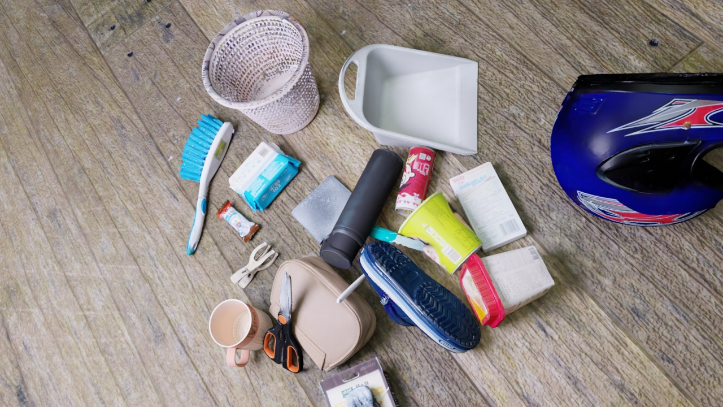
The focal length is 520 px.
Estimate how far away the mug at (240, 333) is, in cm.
95.7
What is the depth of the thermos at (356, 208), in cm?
98.2
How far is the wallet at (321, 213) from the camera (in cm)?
105.6
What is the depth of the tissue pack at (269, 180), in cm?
109.1
